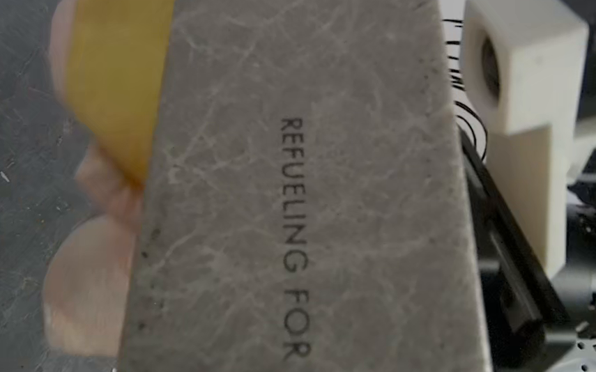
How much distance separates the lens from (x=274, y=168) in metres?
0.095

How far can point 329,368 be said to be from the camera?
8.0 cm

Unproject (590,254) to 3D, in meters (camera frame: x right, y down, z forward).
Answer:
(0.112, 0.025, 0.178)

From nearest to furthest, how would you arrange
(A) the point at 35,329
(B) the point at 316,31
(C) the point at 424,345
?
1. (C) the point at 424,345
2. (B) the point at 316,31
3. (A) the point at 35,329

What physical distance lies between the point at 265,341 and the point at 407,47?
0.067m

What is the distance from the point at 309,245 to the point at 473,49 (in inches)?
3.43

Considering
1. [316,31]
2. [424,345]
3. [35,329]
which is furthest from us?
[35,329]

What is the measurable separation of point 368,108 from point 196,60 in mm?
42

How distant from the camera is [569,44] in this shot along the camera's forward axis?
0.377 ft

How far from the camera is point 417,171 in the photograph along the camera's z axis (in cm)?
9.3

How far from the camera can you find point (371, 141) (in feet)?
0.315

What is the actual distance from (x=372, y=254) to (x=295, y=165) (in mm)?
23

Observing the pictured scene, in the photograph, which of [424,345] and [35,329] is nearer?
[424,345]

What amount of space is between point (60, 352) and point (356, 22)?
33.0 cm

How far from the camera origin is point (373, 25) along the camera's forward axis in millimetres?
109

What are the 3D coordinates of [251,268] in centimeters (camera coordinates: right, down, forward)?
(-0.9, 1.4, 8.8)

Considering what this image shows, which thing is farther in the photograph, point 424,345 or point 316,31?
point 316,31

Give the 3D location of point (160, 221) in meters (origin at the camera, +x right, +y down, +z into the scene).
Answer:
(-0.027, 0.007, 0.094)

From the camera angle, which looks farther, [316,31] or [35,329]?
[35,329]

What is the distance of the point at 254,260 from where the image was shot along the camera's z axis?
89 mm

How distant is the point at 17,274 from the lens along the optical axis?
1.114 feet

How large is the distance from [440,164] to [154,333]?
0.062m

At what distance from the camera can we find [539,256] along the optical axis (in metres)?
0.158
